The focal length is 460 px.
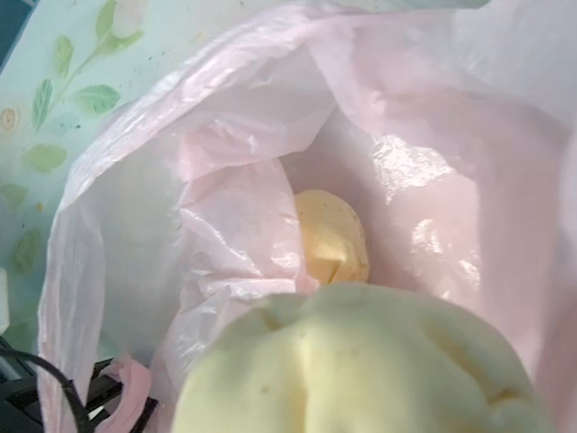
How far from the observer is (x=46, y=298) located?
0.24 meters

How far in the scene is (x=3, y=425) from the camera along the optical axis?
234 mm

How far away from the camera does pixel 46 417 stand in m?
0.22

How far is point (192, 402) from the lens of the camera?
2.90 inches

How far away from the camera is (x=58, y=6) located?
538 millimetres

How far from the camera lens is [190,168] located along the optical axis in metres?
0.23

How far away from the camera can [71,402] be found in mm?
220

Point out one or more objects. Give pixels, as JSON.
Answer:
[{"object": "bag", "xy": [423, 202]}]

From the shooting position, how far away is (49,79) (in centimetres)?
52.8
